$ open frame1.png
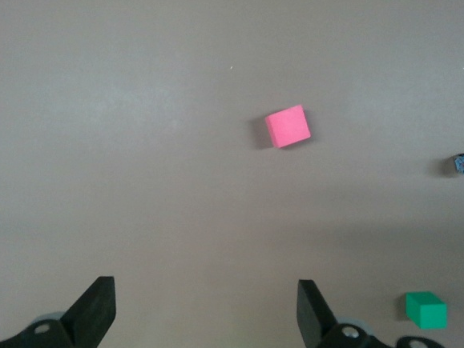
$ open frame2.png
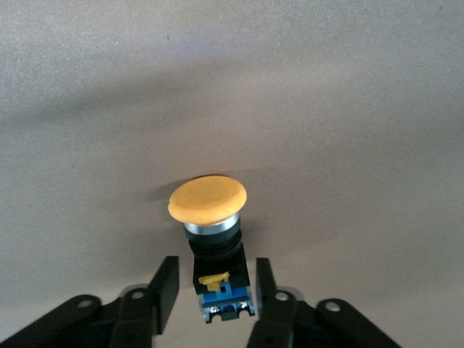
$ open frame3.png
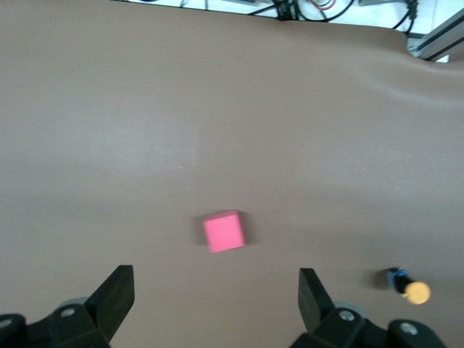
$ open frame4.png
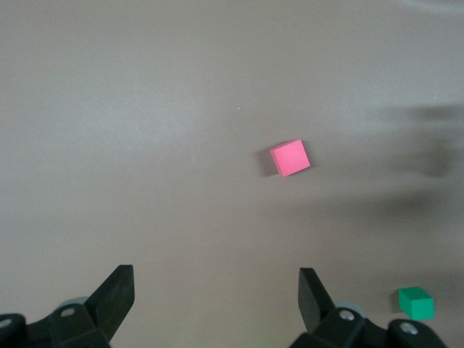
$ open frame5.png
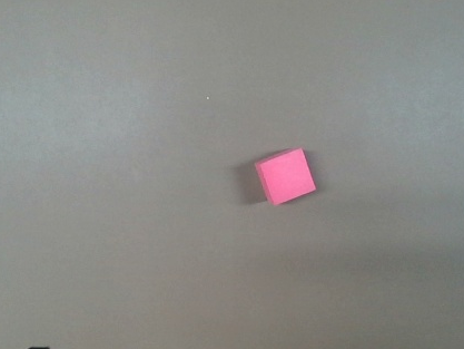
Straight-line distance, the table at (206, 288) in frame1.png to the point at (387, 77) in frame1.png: 54.3 cm.
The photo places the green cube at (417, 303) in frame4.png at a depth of 62.8 cm.
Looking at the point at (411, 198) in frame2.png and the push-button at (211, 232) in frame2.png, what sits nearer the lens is the push-button at (211, 232) in frame2.png.
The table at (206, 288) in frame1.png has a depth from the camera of 63.6 cm.
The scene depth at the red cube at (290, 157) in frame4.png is 57.5 cm.
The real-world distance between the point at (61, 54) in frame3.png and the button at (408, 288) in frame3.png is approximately 79.0 cm.
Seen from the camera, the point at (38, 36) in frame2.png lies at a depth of 11.7 cm.
